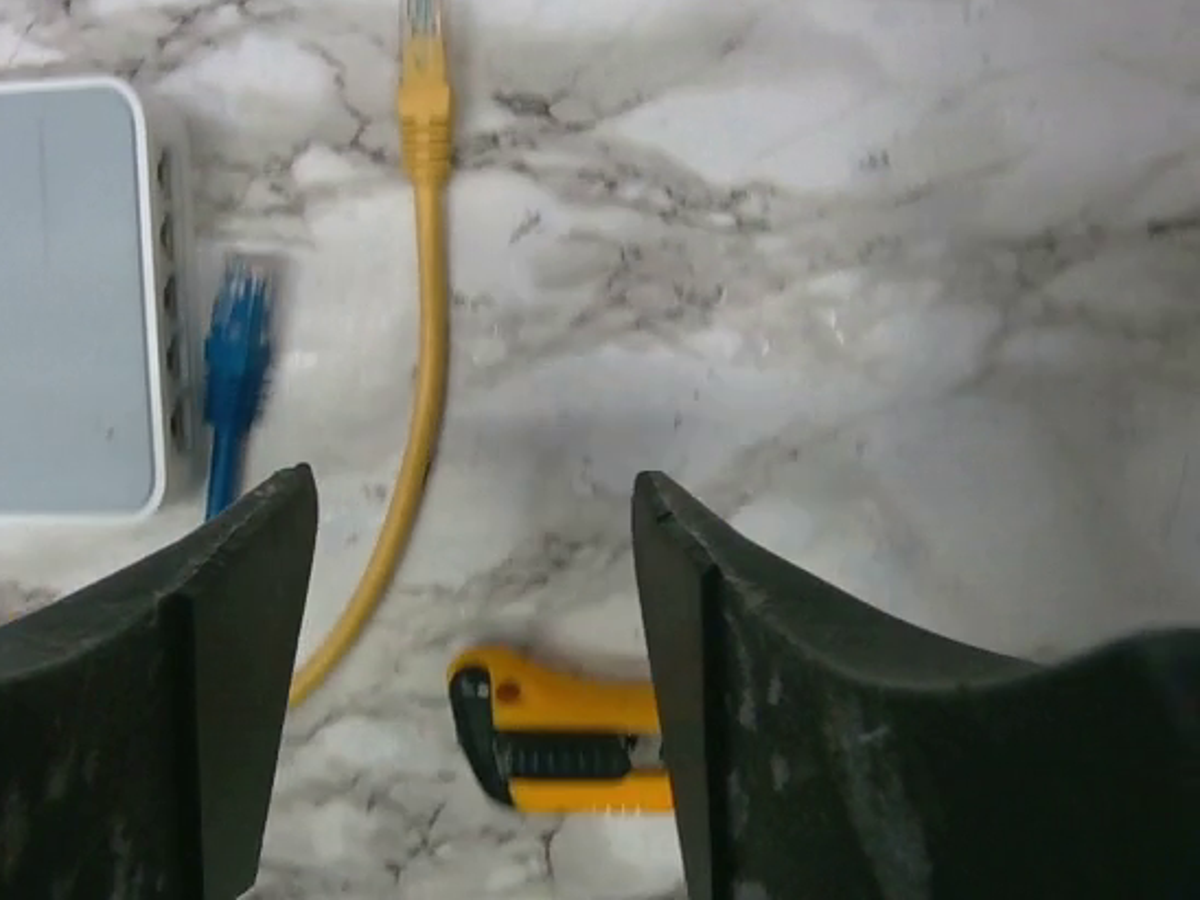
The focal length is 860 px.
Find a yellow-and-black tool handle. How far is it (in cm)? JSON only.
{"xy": [555, 741], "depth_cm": 19.7}
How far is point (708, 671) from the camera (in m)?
0.092
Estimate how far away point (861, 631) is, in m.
0.079
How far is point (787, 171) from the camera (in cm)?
19.9
